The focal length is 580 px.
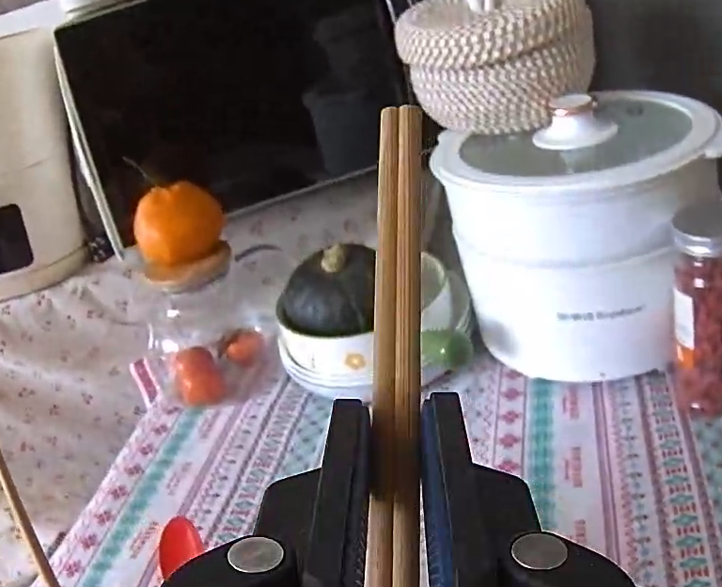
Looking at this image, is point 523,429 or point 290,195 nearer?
point 523,429

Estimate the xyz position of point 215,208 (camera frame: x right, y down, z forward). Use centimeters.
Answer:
(-13.3, -7.6, 62.3)

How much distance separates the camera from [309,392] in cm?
62.6

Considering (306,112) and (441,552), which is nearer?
(441,552)

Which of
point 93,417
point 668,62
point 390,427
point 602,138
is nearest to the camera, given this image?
point 390,427

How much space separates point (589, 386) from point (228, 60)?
467mm

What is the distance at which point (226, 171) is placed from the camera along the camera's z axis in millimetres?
720

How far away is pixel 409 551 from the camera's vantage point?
0.365ft

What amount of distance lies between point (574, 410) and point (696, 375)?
102 millimetres

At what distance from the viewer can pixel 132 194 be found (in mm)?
693

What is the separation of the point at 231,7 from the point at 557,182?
0.394 m

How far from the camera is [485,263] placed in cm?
53.0

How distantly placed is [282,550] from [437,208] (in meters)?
0.777

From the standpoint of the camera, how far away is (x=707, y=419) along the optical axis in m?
0.464

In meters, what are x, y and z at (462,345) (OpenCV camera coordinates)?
(0.077, 0.040, 0.526)

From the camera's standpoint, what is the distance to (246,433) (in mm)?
591

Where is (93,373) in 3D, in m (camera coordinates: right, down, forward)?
(-0.322, 0.101, 0.794)

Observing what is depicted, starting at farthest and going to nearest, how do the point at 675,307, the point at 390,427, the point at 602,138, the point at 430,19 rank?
the point at 430,19 > the point at 602,138 > the point at 675,307 > the point at 390,427

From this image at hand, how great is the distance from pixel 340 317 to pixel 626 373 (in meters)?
0.233

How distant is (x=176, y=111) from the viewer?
67.7cm

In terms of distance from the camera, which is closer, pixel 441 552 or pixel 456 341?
pixel 441 552

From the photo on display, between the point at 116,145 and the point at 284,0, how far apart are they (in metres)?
0.228

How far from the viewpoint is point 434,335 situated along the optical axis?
0.542 meters
